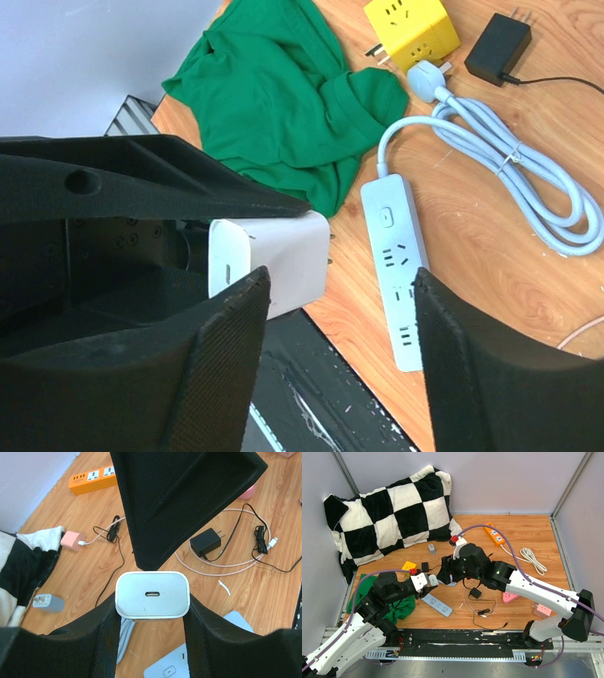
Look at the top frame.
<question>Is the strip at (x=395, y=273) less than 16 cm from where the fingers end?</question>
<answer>no</answer>
